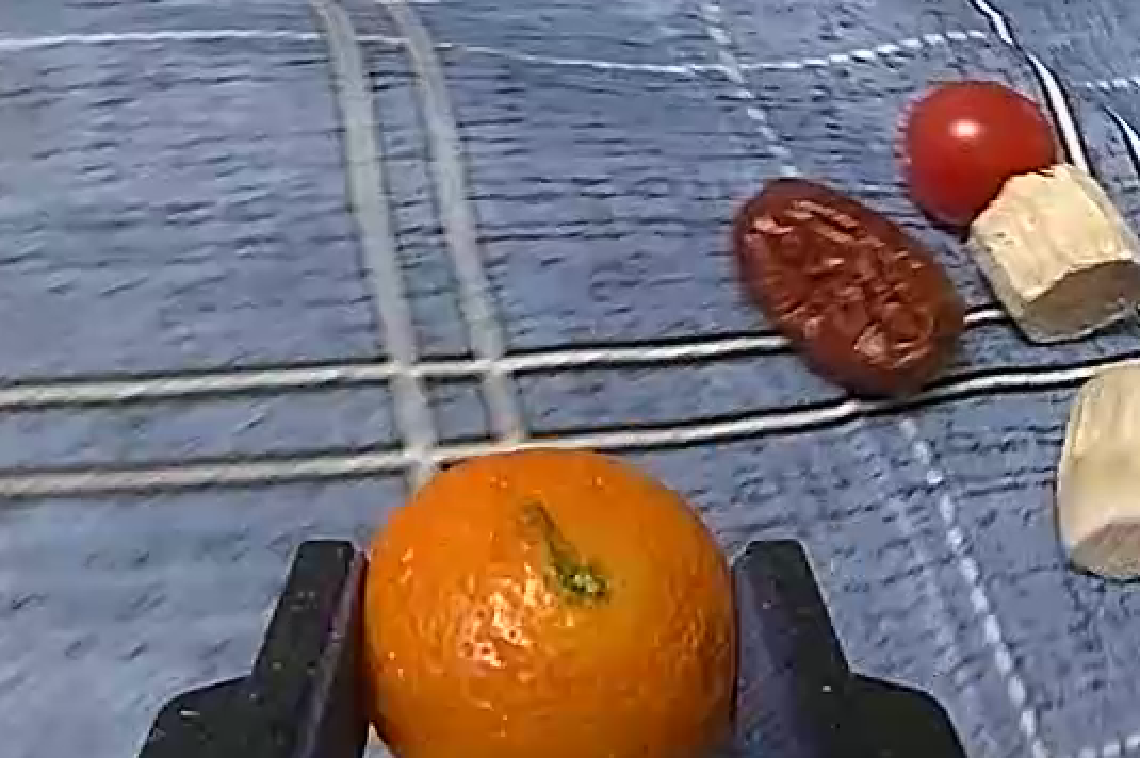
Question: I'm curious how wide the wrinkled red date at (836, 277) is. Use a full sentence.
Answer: The physical width of the wrinkled red date at (836, 277) comes out to 2.7 centimetres.

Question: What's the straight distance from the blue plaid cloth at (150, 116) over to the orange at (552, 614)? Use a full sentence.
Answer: In the real scene, the blue plaid cloth at (150, 116) and the orange at (552, 614) are separated by 15.4 centimetres, point to point.

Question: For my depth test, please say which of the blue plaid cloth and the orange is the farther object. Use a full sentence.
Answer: Of the blue plaid cloth and the orange, the more distant from the viewpoint is the blue plaid cloth.

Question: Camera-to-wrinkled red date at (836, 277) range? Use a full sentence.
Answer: Measured from the camera, the wrinkled red date at (836, 277) is 21.9 centimetres away.

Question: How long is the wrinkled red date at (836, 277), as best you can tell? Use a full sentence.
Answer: The longest measurement of the wrinkled red date at (836, 277) is around 4.4 centimetres.

